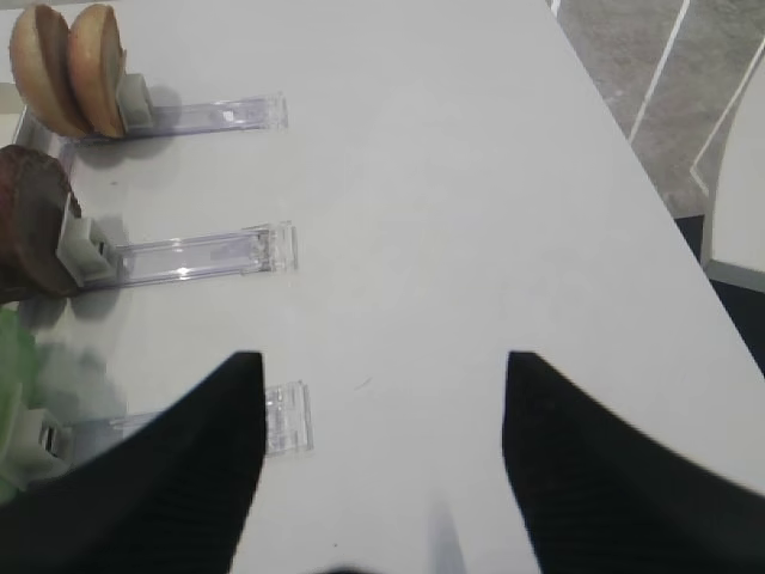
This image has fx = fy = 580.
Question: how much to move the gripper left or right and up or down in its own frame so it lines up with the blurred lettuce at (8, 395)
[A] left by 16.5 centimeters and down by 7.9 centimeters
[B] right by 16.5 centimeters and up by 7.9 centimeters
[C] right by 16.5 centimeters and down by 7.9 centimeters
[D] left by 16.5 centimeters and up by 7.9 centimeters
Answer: [A] left by 16.5 centimeters and down by 7.9 centimeters

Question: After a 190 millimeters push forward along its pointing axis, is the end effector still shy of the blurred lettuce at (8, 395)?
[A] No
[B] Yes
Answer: [A] No

